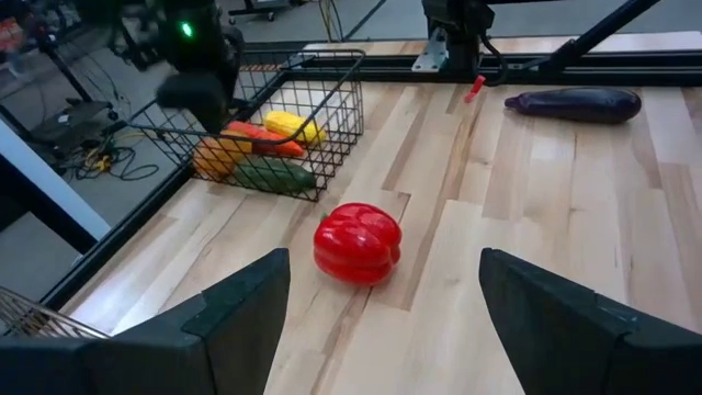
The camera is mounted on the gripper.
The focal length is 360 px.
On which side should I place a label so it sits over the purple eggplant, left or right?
Right
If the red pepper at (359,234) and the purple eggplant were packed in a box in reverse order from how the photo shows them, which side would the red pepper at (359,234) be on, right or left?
Right
